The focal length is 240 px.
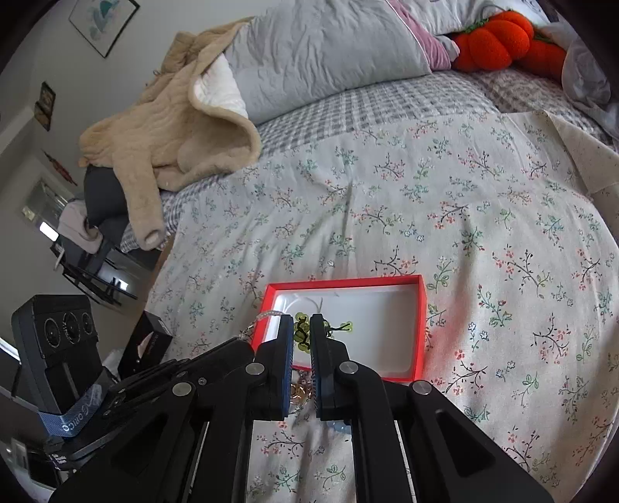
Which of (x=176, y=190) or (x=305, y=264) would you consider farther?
(x=176, y=190)

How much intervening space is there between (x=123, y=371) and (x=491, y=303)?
70.0 cm

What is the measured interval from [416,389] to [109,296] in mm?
2917

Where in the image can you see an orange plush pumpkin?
[498,39]

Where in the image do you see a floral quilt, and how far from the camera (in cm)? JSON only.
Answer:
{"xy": [483, 216], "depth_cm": 23.3}

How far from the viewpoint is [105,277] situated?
6.856 feet

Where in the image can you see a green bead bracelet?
(302, 334)

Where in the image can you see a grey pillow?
(328, 54)

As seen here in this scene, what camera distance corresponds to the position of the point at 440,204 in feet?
0.920

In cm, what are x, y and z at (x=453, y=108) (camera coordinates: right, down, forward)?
(28.5, -29.2, 31.3)

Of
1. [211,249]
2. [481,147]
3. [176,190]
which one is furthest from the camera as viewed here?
[176,190]

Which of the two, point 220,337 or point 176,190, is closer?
point 220,337

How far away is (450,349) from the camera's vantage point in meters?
0.191

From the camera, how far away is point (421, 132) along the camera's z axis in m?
0.334

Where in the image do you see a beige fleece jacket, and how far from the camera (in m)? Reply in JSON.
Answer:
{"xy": [173, 128], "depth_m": 0.800}

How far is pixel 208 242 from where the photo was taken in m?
0.537

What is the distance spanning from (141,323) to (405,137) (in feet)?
2.185

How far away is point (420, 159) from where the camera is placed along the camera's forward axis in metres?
0.341

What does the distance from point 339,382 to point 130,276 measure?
3051 mm

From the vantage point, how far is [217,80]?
0.595 meters

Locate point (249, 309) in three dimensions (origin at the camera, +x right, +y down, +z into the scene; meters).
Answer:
(-0.081, 0.072, 0.354)

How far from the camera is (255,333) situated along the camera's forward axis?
26.4 cm
